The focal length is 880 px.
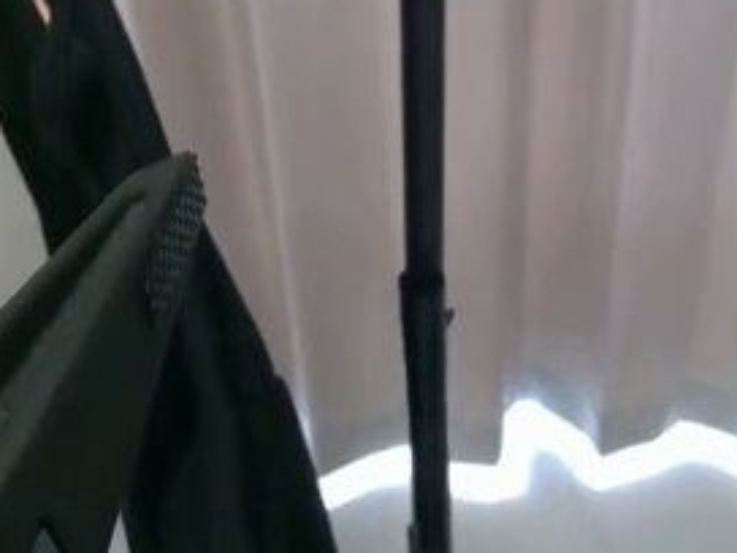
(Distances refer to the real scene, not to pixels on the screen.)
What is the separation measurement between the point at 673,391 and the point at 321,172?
55.4cm

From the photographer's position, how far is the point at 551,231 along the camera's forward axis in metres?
0.971

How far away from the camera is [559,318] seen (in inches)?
41.25

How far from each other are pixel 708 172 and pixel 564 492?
52.5 cm

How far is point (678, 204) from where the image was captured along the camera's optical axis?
0.946 meters

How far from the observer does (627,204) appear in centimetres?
94.9

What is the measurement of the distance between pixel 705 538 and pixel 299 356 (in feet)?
1.965

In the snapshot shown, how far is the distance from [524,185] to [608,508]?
523mm

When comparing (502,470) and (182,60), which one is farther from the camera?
(502,470)

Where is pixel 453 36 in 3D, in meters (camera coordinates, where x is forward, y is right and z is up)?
(0.845, 0.085, 0.235)

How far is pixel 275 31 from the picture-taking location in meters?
0.860

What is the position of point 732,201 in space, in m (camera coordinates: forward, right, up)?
(0.947, 0.409, 0.082)

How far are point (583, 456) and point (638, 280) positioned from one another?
347 mm

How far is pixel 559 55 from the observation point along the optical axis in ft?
2.792

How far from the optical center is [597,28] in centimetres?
83.1

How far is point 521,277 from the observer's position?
1.012 metres

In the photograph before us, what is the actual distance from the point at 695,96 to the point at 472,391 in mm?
455

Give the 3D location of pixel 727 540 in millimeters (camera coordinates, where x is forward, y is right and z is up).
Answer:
(1169, 484, -355)

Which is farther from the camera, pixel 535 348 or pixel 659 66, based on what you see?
pixel 535 348

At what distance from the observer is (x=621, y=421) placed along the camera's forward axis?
1.182m

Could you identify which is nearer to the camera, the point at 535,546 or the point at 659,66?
the point at 659,66
